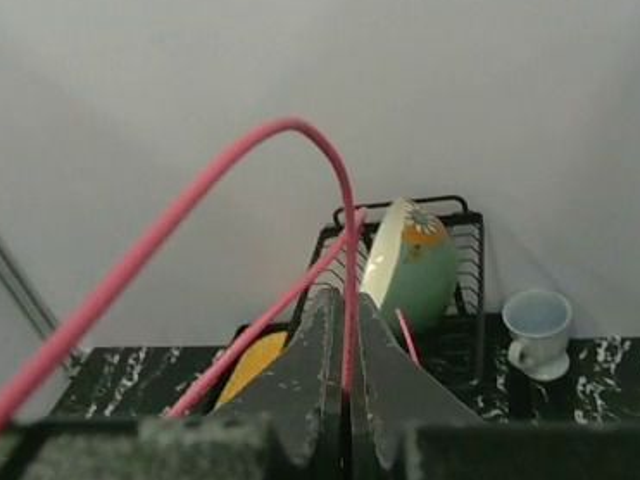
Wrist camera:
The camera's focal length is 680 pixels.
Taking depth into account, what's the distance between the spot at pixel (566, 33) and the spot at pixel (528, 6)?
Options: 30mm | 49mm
49mm
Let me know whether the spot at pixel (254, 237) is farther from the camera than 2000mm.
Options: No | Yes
No
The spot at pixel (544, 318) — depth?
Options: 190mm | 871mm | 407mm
871mm
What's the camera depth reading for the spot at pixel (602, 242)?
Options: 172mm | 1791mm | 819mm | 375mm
819mm
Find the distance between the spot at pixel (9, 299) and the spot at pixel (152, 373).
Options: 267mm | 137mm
267mm
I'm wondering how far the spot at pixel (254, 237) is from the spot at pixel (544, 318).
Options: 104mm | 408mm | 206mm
408mm
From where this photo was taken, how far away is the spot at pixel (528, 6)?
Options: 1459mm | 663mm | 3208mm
663mm
